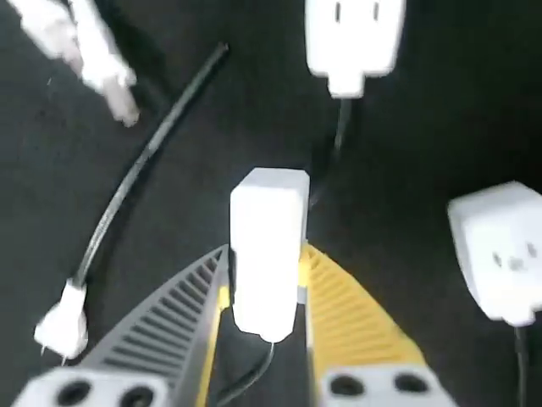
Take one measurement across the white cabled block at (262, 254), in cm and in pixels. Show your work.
Real size: about 2.3 cm
Endpoints: (233, 252), (299, 257)
Apparent size = sqrt((299 - 233)^2 + (257 - 252)^2) = 66 px
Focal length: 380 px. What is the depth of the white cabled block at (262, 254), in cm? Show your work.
Distance = focal length * real size / apparent size = 380 * 2.3 / 66 = 13.2 cm
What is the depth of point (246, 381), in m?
0.225
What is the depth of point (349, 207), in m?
0.189
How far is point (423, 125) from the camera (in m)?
0.172
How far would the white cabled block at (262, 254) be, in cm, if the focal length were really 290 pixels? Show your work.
Distance = focal length * real size / apparent size = 290 * 2.3 / 66 = 10.1 cm
